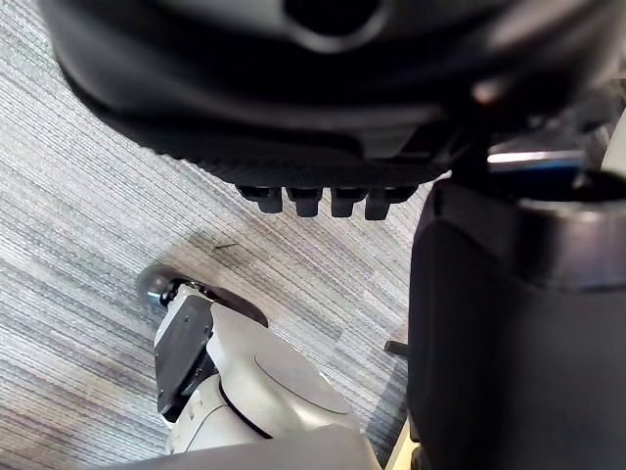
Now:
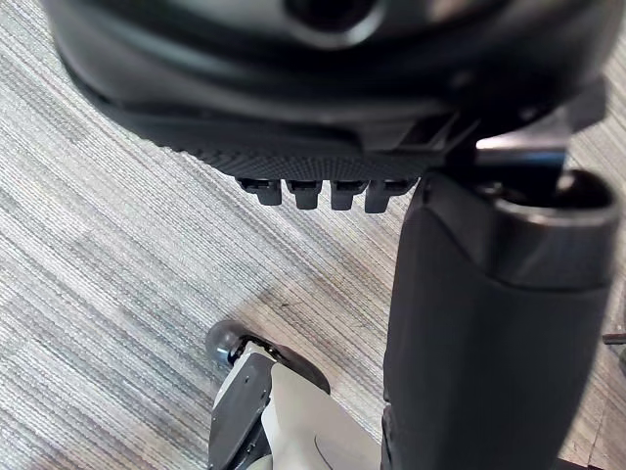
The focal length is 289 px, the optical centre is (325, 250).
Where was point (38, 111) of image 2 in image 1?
out of view
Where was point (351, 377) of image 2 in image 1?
[289, 309]
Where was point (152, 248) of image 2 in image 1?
[60, 193]
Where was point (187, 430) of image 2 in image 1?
[129, 370]
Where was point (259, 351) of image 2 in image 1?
[195, 292]
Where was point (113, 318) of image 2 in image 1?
[28, 270]
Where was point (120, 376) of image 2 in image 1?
[47, 327]
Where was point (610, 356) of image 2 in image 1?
hidden
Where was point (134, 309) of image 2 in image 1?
[50, 259]
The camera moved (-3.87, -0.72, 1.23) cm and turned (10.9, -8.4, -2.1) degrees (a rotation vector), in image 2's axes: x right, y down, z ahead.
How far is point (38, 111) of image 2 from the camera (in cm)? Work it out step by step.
Same point in image 1: out of view, so can't triangulate
Depth ≈ 41.3 cm
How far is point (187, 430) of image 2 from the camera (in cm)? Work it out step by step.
Same point in image 1: (129, 370)
Lens distortion: small
With the camera's turn undone = (129, 370) rotated by (-10.9, 8.4, 2.1) degrees = (165, 419)
Parallax in x = 165 - 187 = -22 px
Pixels from centre = 165 - 325 = -160 px
Depth = (focal length * move right - pixels from centre * move ahead) / parallax = (289 * (-3.87) - (-160) * 1.23) / (-22) = (-1118.43 - (-196.8)) / (-22) = -921.63 / (-22) = 41.9 cm
